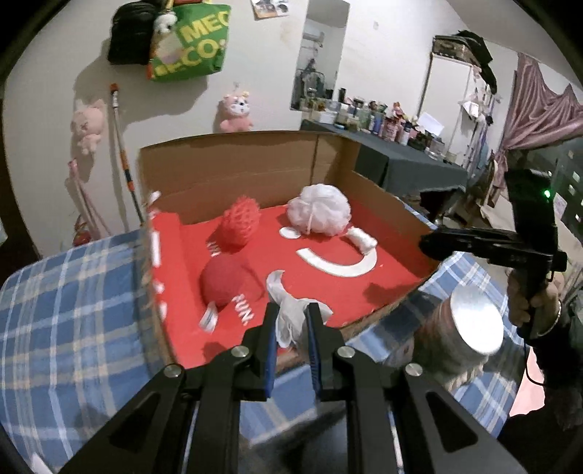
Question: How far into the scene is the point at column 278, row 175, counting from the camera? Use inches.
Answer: 14 in, roughly.

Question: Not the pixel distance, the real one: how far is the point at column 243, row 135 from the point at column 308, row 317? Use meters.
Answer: roughly 0.28 m

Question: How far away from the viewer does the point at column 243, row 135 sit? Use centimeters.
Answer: Roughly 28 cm from the viewpoint.

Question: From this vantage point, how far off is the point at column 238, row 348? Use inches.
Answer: The camera is 3 in from the point at column 238, row 348.

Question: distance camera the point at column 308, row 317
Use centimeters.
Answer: 11 cm or so.

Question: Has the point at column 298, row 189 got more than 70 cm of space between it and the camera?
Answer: no

